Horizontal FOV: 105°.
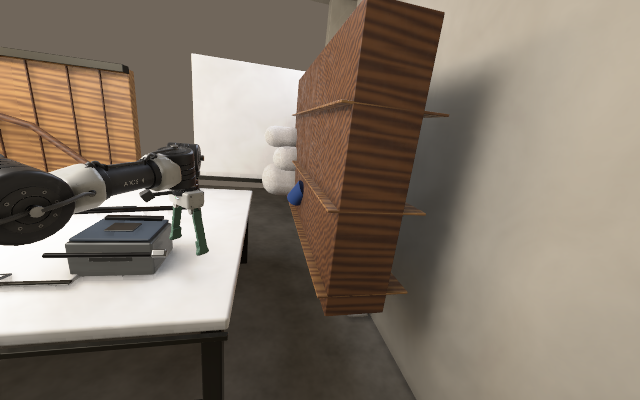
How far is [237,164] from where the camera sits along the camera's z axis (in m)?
2.465

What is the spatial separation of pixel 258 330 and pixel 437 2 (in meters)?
2.223

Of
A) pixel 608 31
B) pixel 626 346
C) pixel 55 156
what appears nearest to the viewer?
pixel 626 346

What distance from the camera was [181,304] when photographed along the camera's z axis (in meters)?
0.848

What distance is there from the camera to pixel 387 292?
1051 millimetres

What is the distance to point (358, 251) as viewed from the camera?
0.956m

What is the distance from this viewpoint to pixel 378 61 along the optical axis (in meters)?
0.769

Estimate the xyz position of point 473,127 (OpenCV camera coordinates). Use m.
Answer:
(0.650, -0.307, 1.050)

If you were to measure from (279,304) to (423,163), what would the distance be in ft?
4.841

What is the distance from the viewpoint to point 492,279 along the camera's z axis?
93.6 centimetres

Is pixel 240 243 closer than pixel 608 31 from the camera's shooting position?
No

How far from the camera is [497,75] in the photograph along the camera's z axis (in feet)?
3.119

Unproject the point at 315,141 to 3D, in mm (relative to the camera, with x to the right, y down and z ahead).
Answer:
(-24, -317, 1342)

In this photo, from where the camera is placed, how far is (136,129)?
2.207 metres

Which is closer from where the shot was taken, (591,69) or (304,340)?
(591,69)

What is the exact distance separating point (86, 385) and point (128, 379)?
0.591 feet

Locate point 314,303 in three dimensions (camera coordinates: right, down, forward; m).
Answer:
(-0.044, 0.836, 2.004)

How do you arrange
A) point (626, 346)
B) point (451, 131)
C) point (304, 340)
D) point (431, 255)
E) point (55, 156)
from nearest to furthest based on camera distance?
1. point (626, 346)
2. point (451, 131)
3. point (431, 255)
4. point (304, 340)
5. point (55, 156)

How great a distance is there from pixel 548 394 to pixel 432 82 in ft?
4.408

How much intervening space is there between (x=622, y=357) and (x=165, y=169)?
3.749 ft

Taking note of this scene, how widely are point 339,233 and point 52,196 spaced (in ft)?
2.413

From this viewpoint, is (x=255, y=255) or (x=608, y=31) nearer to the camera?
(x=608, y=31)

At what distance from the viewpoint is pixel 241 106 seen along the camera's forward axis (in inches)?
91.39
